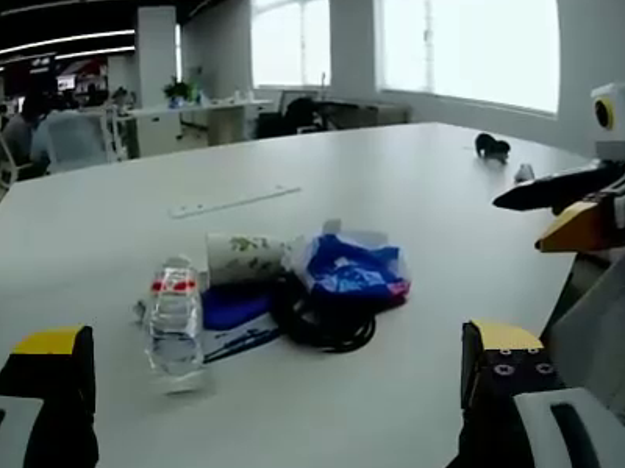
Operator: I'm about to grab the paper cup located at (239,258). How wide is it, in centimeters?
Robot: roughly 5.1 centimeters
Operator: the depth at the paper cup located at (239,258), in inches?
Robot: Close to 14.0 inches.
